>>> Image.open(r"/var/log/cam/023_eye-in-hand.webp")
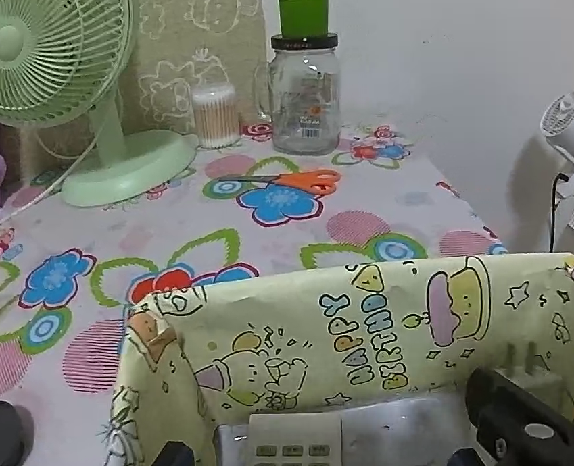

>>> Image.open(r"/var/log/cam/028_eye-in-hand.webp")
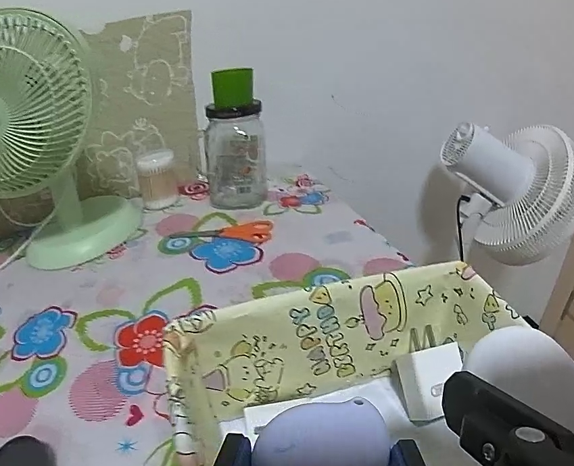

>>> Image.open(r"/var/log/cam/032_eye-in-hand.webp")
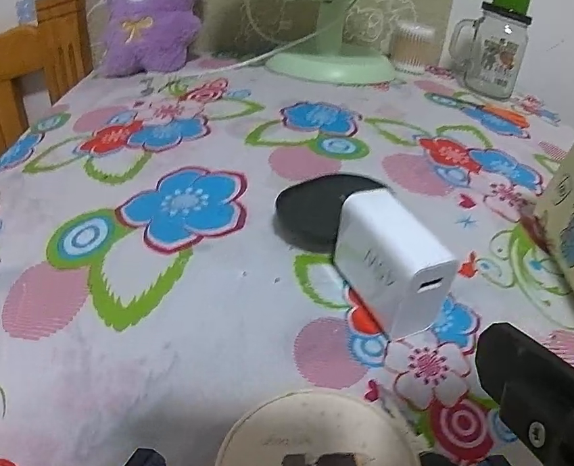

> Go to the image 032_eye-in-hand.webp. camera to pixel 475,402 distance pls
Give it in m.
Approximately 0.157 m
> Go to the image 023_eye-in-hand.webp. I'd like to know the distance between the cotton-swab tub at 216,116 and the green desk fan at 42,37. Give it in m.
Approximately 0.250 m
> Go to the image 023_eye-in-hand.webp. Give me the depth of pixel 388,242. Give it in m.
Approximately 0.335 m
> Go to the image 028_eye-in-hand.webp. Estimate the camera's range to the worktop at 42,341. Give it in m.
Approximately 0.351 m
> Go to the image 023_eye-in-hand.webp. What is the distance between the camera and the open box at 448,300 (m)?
Approximately 0.161 m
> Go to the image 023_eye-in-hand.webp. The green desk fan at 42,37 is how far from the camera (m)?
Approximately 0.291 m
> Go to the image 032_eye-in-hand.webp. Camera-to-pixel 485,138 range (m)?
Approximately 0.394 m
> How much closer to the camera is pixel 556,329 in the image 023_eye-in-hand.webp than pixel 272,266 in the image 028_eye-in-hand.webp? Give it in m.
0.273 m
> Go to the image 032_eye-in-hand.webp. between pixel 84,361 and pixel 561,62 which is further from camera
Pixel 561,62
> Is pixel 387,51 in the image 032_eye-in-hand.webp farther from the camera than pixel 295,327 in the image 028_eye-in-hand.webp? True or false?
True
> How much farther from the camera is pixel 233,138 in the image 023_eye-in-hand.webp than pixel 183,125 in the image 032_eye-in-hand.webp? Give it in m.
0.166 m
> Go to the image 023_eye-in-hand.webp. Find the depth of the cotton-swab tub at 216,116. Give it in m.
Approximately 0.507 m
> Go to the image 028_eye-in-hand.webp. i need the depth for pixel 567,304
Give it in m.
Approximately 1.106 m
